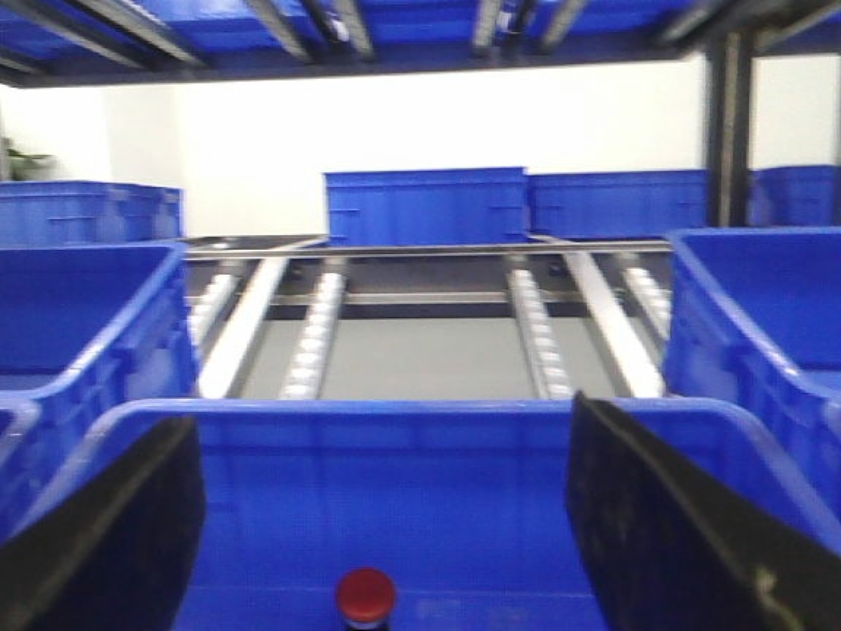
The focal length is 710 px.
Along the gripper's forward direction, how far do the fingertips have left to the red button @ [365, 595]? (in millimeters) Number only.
244

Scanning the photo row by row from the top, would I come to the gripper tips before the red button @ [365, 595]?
yes

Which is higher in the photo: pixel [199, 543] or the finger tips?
the finger tips

